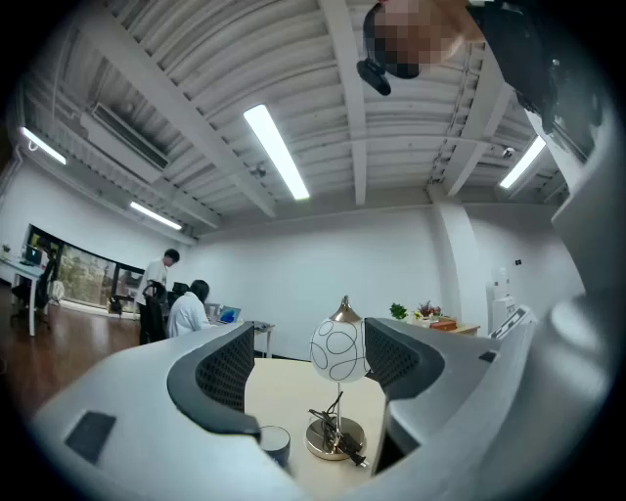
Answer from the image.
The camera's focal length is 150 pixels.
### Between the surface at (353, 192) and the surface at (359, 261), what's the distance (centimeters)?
135.3 centimeters

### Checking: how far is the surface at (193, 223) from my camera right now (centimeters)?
388.2 centimeters

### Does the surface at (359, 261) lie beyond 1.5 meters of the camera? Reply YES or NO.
YES

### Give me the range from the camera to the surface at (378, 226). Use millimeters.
2479 millimeters

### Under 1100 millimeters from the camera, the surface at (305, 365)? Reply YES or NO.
YES

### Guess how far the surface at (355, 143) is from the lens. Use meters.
1.422 meters

